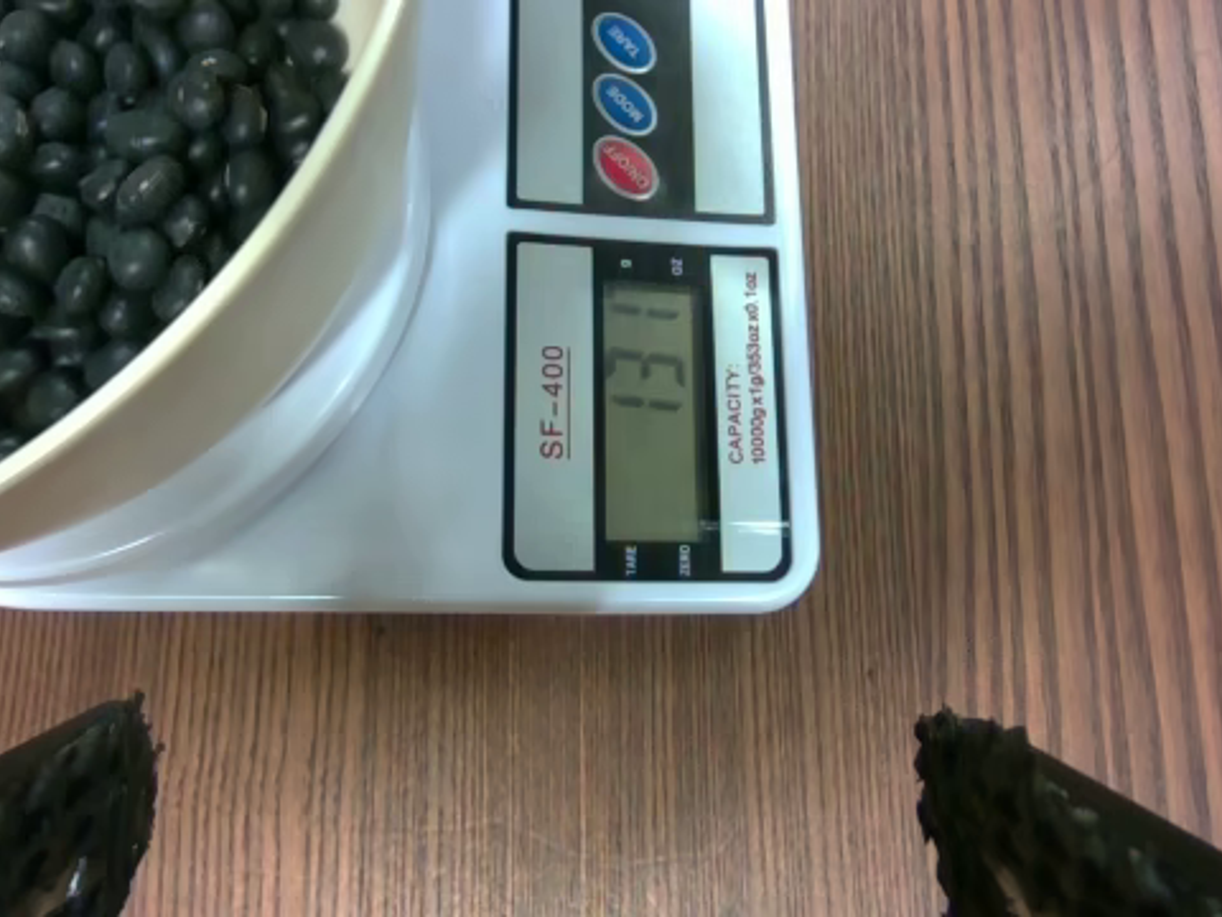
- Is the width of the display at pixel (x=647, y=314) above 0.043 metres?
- No.
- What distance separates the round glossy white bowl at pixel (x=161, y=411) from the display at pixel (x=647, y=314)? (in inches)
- Approximately 4.1 inches.
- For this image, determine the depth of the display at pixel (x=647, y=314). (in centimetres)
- The depth is 16.4 centimetres.
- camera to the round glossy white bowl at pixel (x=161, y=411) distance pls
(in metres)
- Approximately 0.080 metres.
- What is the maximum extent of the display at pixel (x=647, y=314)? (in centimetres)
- 5.1 centimetres end to end.
